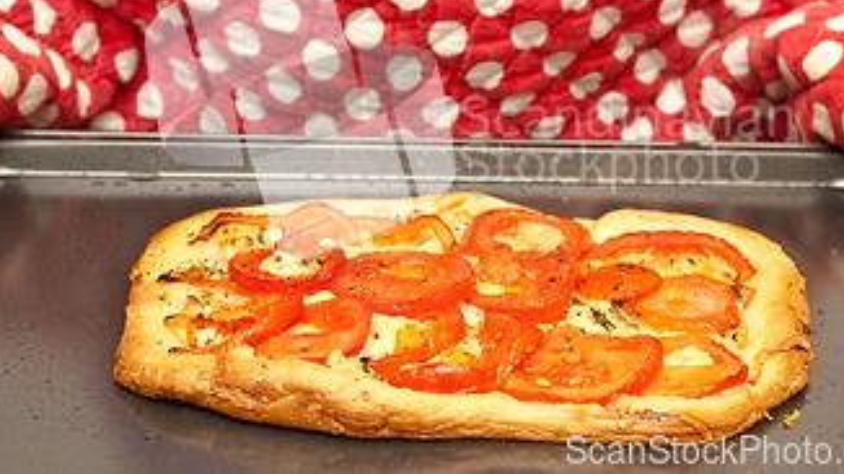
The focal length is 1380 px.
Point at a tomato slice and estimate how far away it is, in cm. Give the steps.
Position in the image: (671, 252)
Opposite edges: (586, 252), (752, 265)
Size in the image = √((752 − 586)² + (265 − 252)²) = 167 px
True size ≈ 6.6 cm
Distance = focal length × true size ÷ size in the image = 1380 × 6.6 ÷ 167 = 54.5 cm
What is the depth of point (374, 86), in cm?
63.1
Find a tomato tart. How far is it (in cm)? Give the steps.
Position in the image: (467, 322)
Opposite edges: (130, 312), (803, 332)
Size in the image = √((803 − 130)² + (332 − 312)²) = 673 px
True size ≈ 24.9 cm
Distance = focal length × true size ÷ size in the image = 1380 × 24.9 ÷ 673 = 51.1 cm
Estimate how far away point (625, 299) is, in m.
0.528
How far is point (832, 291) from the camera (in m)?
0.539
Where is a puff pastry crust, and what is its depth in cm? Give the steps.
Position in the image: (451, 415)
Opposite edges: (120, 343), (809, 353)
Size in the image = √((809 − 120)² + (353 − 343)²) = 689 px
True size ≈ 23.5 cm
Distance = focal length × true size ÷ size in the image = 1380 × 23.5 ÷ 689 = 47.1 cm
